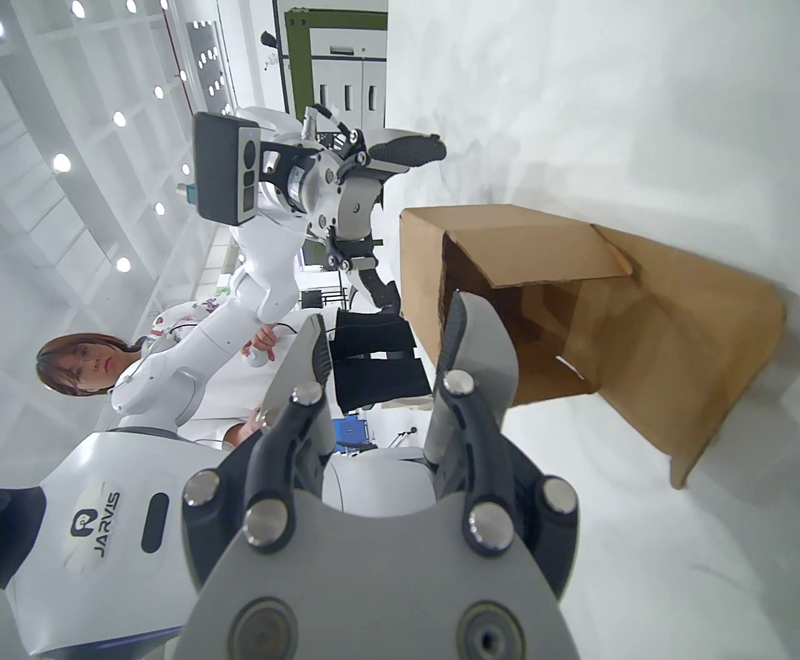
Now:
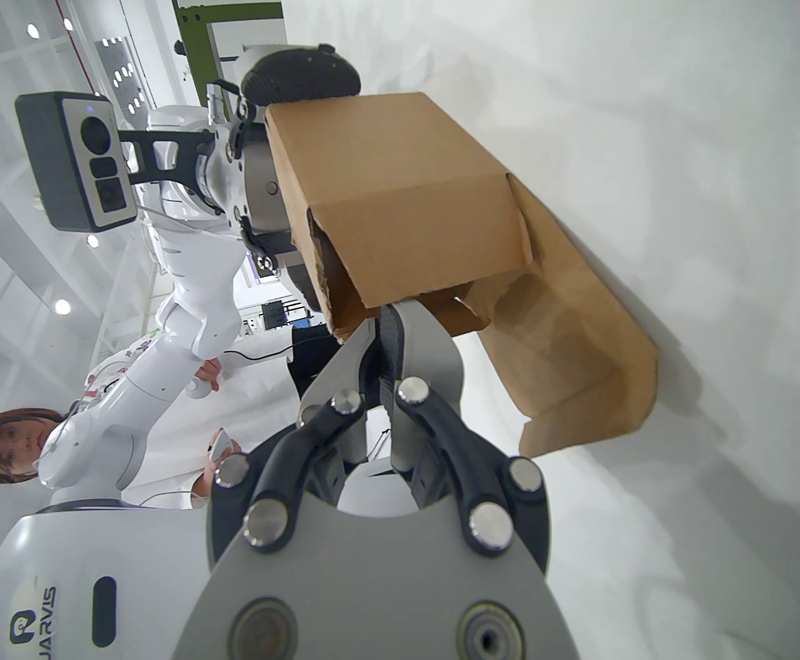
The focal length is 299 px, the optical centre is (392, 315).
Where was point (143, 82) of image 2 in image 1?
[225, 67]
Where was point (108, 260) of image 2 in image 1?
[170, 228]
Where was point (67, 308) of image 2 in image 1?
[128, 266]
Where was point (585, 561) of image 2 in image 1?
[594, 516]
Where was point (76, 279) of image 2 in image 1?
[140, 240]
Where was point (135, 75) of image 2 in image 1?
[219, 59]
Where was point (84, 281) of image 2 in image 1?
[146, 244]
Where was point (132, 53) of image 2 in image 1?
[219, 37]
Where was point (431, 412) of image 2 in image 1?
moved
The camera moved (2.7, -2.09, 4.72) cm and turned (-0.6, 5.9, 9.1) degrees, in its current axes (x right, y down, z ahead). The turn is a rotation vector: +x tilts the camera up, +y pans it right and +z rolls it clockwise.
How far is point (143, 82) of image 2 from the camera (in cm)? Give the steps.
In image 1: (225, 67)
Lens distortion: too large to triangulate
Depth by eye ≈ 478.6 cm
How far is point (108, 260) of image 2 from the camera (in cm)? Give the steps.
In image 1: (170, 228)
Lens distortion: too large to triangulate
Depth by eye ≈ 513.2 cm
